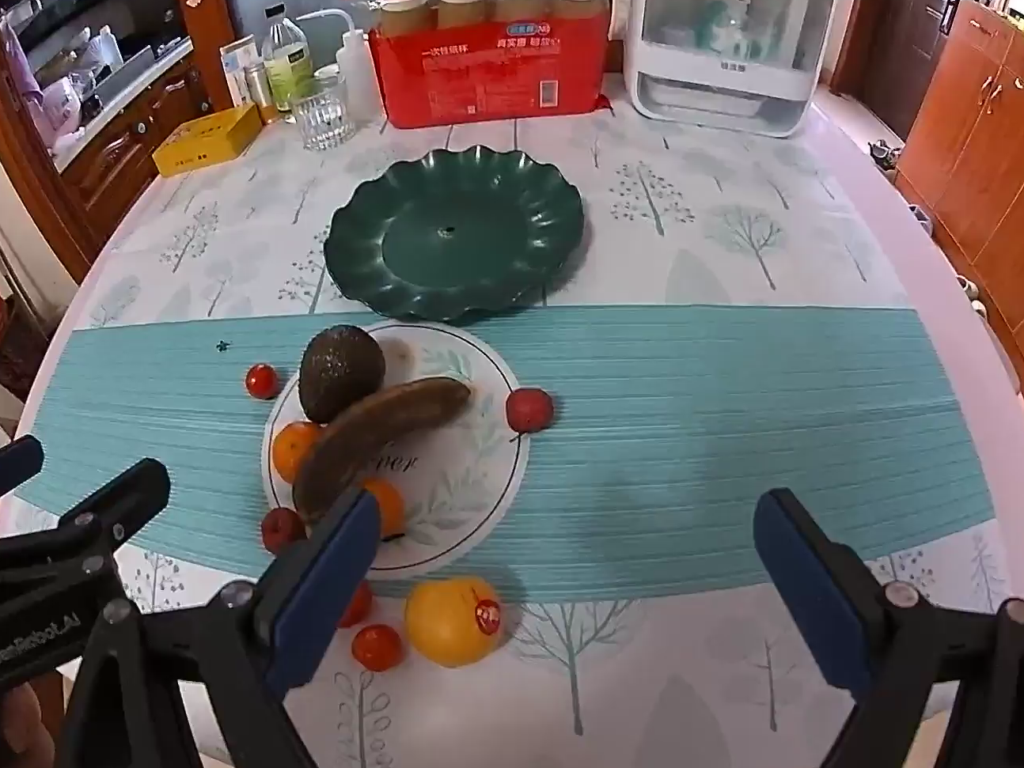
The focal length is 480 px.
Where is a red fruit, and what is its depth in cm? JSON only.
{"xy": [528, 409], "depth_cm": 30.8}
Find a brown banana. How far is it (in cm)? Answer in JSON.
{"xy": [396, 412], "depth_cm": 29.0}
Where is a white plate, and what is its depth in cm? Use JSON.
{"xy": [457, 476], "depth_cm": 30.8}
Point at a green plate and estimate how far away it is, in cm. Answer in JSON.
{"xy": [453, 233], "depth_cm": 43.3}
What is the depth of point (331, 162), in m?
0.528
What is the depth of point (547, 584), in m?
0.270
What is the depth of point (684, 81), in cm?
51.4
